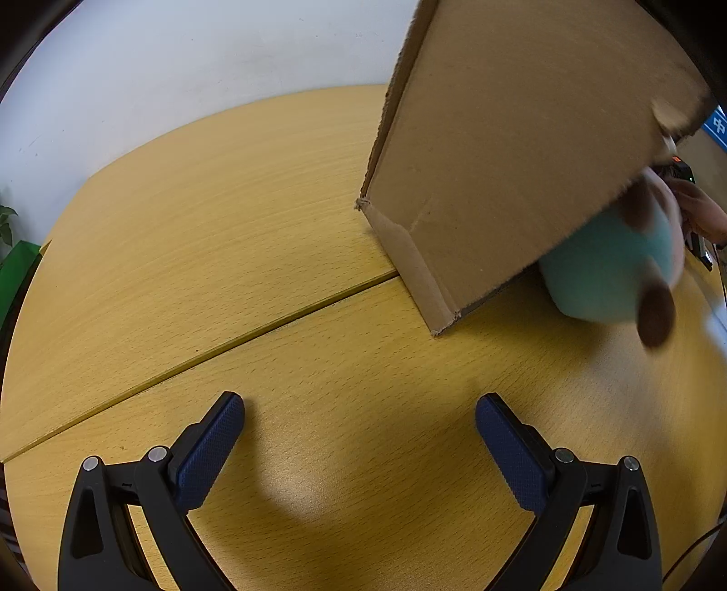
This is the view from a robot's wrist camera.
Relative to the camera, the spot at [269, 508] sits at a depth of 9.0 cm.
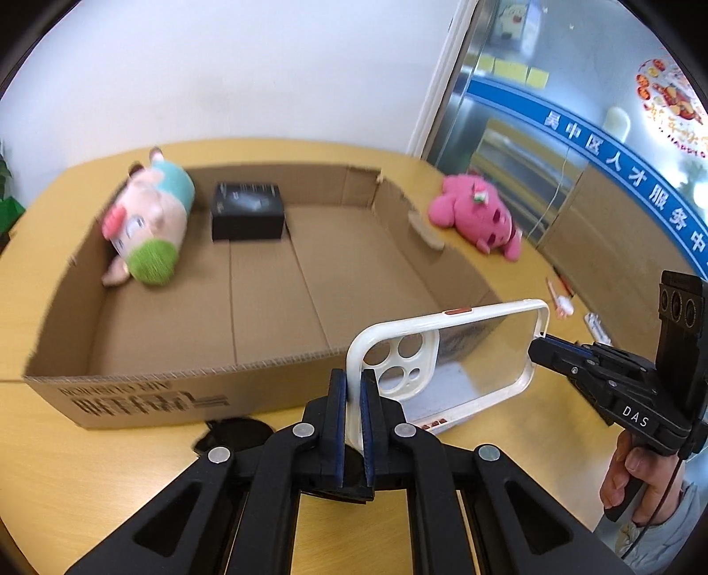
Relative to the camera, the spot at [217, 370] sits at a depth of 14.3 cm.
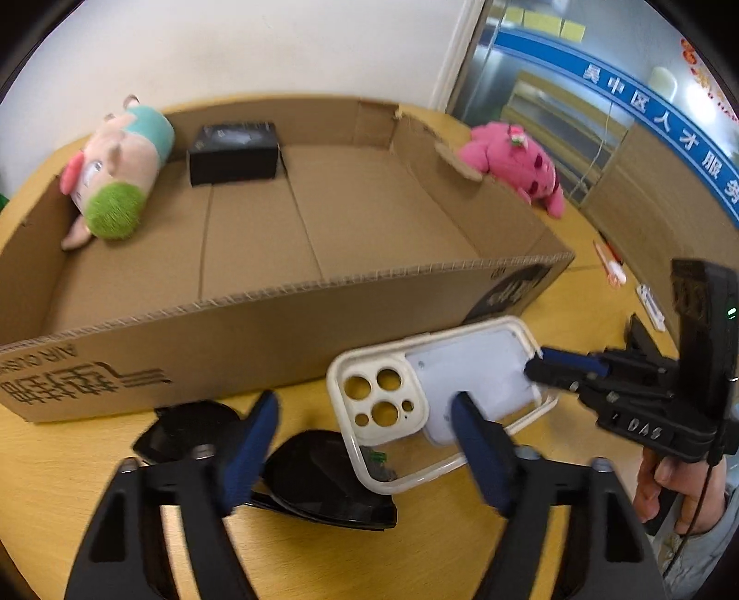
Relative to the camera, the spot at [172, 205] sits at a depth of 22.5 cm.
